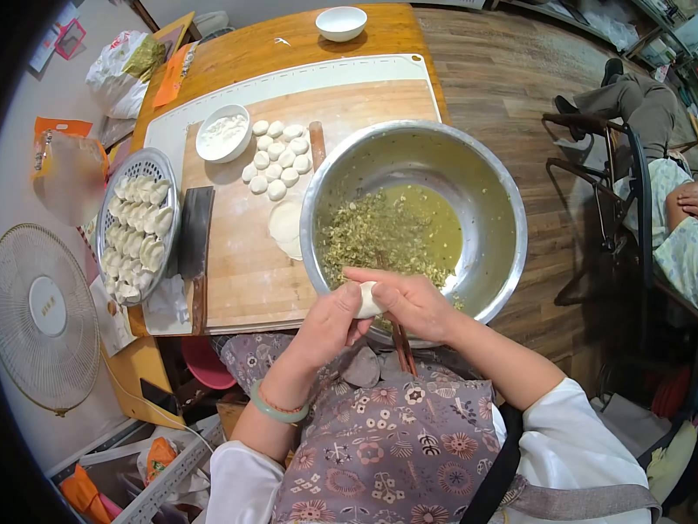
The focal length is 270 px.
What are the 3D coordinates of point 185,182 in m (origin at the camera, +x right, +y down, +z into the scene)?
(-0.392, -0.177, 0.526)

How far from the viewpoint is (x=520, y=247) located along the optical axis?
35.7 cm

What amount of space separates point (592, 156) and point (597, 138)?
0.198 metres

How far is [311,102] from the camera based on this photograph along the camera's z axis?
50.5cm

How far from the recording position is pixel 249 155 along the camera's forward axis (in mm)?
504

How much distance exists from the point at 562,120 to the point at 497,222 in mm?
1091

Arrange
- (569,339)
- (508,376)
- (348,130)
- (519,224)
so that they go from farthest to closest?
(569,339) → (348,130) → (519,224) → (508,376)

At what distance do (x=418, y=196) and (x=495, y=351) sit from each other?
32.1cm

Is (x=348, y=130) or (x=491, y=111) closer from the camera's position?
(x=348, y=130)

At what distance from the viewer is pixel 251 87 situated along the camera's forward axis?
1.778 ft

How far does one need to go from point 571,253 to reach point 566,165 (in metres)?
0.441

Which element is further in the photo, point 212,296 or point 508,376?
point 212,296

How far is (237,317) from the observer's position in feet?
1.630

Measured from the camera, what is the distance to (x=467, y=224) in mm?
466

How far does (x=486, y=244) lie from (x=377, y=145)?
0.841 ft

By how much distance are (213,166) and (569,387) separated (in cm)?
74.0

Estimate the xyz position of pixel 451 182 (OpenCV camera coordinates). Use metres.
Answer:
(0.183, -0.147, 0.449)

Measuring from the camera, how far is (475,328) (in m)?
0.270

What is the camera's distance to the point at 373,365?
30.3 centimetres

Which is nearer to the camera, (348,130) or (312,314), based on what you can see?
(312,314)

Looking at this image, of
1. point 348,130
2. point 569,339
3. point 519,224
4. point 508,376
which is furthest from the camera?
point 569,339

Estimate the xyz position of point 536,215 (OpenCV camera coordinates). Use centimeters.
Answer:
(85.1, -21.5, 100.3)

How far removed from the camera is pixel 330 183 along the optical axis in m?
0.404
